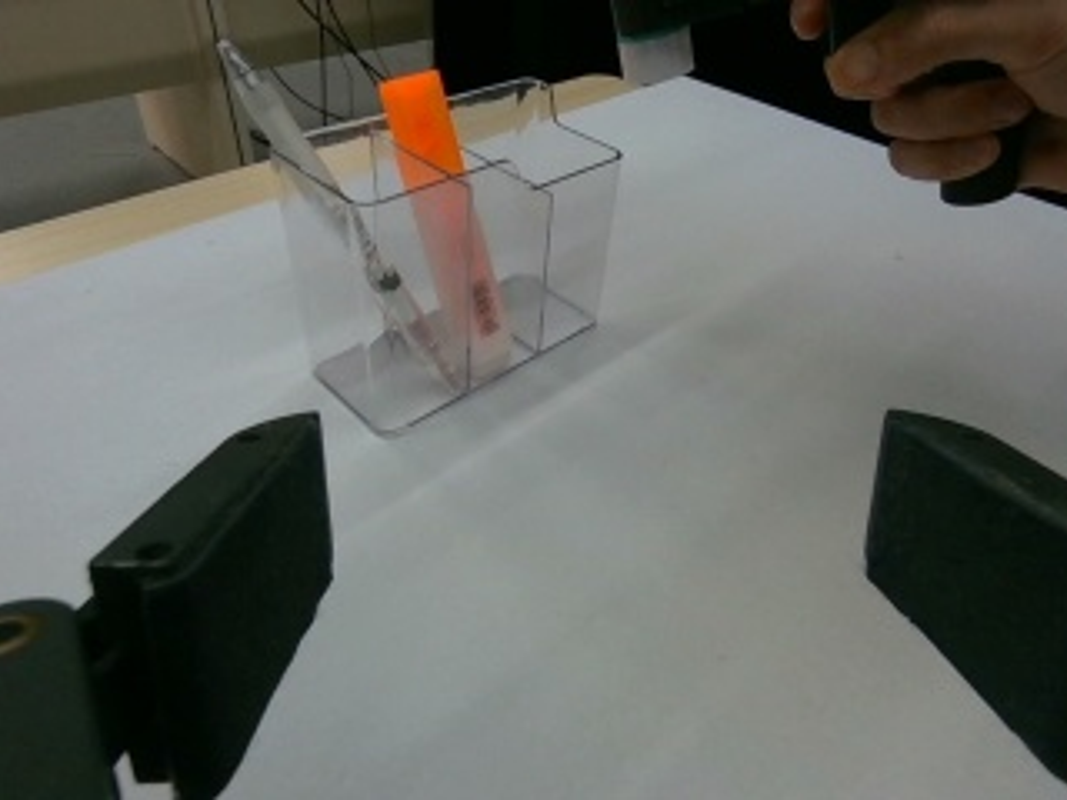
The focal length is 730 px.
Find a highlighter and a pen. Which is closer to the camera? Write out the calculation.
Highlighter: pixel (411, 91), depth ~ 26.5 cm
Pen: pixel (255, 91), depth ~ 23.6 cm
Comparison: 23.6 < 26.5
Answer: pen
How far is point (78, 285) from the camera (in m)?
0.353
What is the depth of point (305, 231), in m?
0.256
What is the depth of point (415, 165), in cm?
26.8
